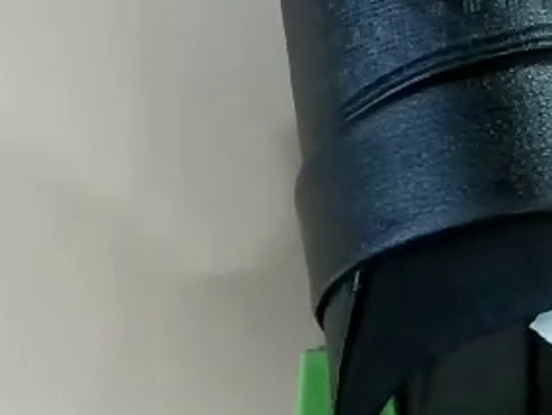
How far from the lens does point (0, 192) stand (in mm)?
195

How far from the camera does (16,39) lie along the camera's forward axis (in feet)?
0.59

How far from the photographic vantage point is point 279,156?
0.18 m

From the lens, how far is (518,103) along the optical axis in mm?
97

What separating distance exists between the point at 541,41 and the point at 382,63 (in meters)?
0.03

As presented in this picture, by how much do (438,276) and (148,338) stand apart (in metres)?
0.13

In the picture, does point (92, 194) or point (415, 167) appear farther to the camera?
point (92, 194)

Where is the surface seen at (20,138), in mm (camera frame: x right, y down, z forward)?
(-72, -19, 189)

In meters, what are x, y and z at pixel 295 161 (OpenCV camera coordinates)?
(0.005, -0.012, 0.186)

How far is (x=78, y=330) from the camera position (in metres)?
0.21

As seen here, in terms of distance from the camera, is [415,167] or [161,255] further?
[161,255]

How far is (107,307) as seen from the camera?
205 mm

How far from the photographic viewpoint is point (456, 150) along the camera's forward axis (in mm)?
99

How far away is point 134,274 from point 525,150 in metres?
0.13

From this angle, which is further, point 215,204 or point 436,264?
point 215,204

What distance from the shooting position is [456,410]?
0.14 m

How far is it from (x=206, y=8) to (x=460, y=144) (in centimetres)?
9.6
